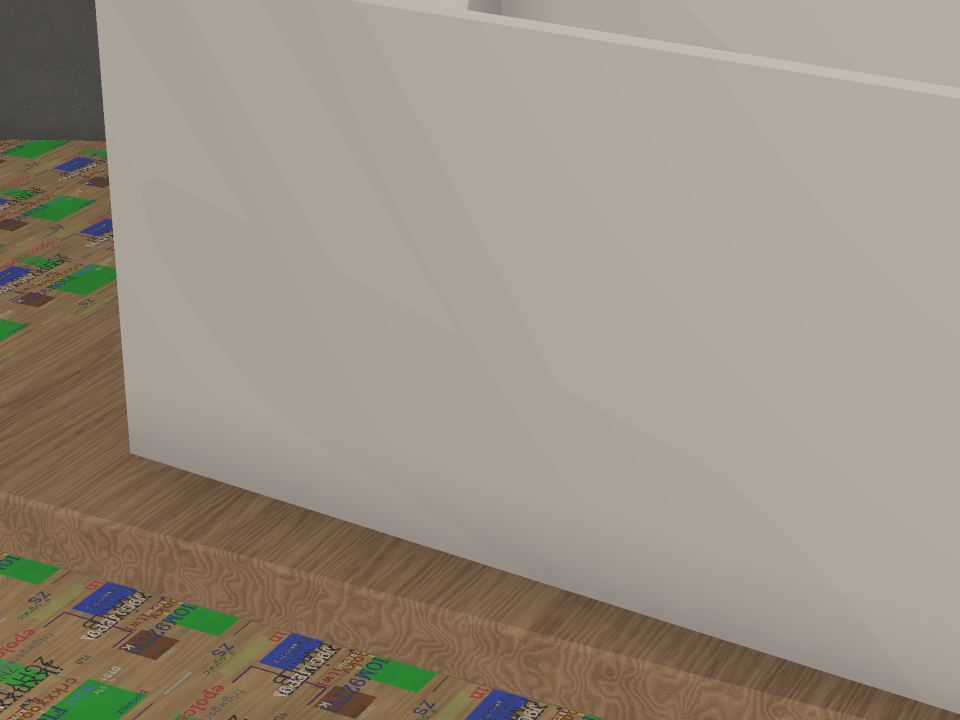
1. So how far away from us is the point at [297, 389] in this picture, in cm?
Around 85 centimeters
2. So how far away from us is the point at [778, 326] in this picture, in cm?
Around 72 centimeters
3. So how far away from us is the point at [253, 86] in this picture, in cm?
Around 81 centimeters
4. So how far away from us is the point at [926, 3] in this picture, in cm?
Around 96 centimeters
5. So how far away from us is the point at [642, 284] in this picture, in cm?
Around 74 centimeters
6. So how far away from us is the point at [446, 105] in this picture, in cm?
Around 76 centimeters
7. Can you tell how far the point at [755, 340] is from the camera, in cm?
Around 73 centimeters
